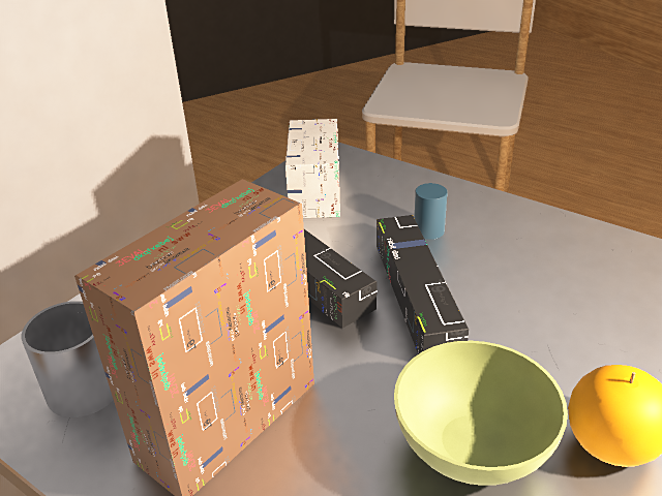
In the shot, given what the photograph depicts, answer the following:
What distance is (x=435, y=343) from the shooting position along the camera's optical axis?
0.65 meters

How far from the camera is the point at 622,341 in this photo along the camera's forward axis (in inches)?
26.93

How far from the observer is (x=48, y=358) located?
1.919 ft

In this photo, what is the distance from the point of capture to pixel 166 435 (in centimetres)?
50.4

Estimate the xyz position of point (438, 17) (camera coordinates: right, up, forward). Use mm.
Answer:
(330, 713, 2145)

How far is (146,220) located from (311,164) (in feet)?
1.75

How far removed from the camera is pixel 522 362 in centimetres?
59.8

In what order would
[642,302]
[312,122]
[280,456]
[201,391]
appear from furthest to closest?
[312,122] > [642,302] > [280,456] > [201,391]

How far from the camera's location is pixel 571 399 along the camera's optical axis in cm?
56.8

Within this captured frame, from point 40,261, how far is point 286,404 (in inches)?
25.74

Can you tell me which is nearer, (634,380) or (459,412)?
(634,380)

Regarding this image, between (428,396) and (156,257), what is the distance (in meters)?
0.27

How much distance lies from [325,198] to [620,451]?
0.46 meters

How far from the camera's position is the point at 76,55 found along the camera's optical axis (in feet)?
3.41

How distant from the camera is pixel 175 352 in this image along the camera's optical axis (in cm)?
47.9

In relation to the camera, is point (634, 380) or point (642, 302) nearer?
point (634, 380)

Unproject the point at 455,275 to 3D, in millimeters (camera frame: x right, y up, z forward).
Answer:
(139, -31, 778)
